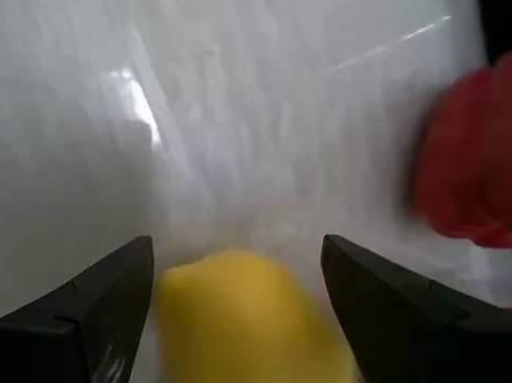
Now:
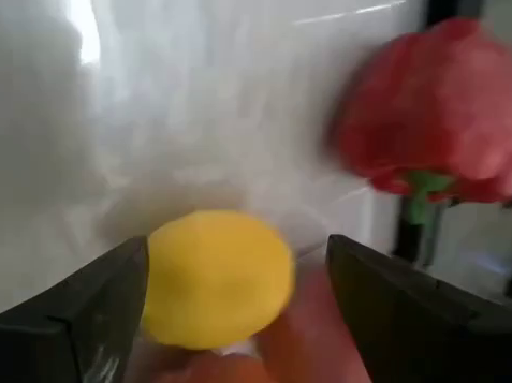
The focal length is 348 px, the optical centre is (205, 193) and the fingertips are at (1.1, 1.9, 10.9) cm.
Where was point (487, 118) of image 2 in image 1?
out of view
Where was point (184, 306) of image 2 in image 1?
out of view
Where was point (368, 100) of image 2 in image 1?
[444, 151]
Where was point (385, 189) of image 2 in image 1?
[500, 246]
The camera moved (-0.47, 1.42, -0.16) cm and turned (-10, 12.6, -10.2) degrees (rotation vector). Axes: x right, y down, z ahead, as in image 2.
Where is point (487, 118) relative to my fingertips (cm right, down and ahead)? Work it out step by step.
In image 1: out of view, so can't triangulate
Depth by eye ≈ 12.5 cm
Right of the camera ≈ 10.3 cm
Down from the camera ≈ -2.7 cm
Offset = (right, down, depth) - fingertips = (10.3, -2.7, 12.5) - (1.1, 1.9, 10.9) = (9.2, -4.6, 1.6) cm
Between the fingers? no
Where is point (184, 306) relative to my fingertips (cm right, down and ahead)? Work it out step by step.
In image 1: out of view, so can't triangulate
Depth by eye ≈ 11.9 cm
Right of the camera = (x - centre x) * depth / focal length = (184 - 205) * 11.9 / 348 = -0.7 cm
Down from the camera = (y - centre y) * depth / focal length = (306 - 193) * 11.9 / 348 = 3.9 cm
Offset = (right, down, depth) - fingertips = (-0.7, 3.9, 11.9) - (1.1, 1.9, 10.9) = (-1.8, 2.0, 1.0) cm
Between the fingers? no
